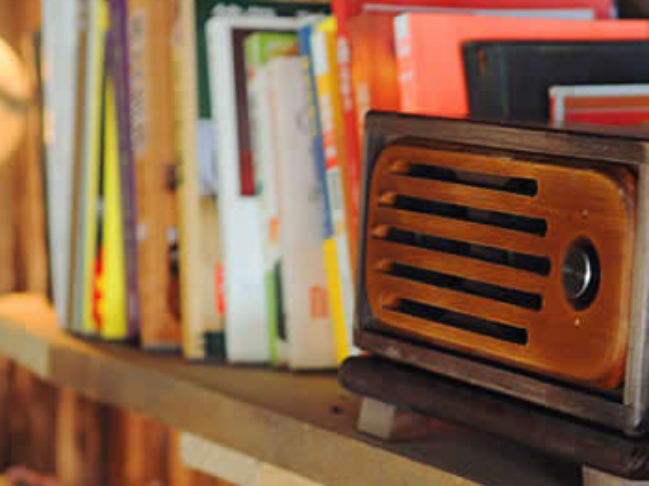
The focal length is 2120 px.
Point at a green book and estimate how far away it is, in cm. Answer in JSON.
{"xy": [197, 115], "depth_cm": 130.0}
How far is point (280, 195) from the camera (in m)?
1.259
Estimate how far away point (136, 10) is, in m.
1.335
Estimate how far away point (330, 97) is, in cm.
120.5
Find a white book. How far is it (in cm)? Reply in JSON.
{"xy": [232, 182], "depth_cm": 129.1}
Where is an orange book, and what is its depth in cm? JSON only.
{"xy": [455, 30], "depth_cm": 114.4}
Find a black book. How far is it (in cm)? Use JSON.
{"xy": [579, 65], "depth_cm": 116.5}
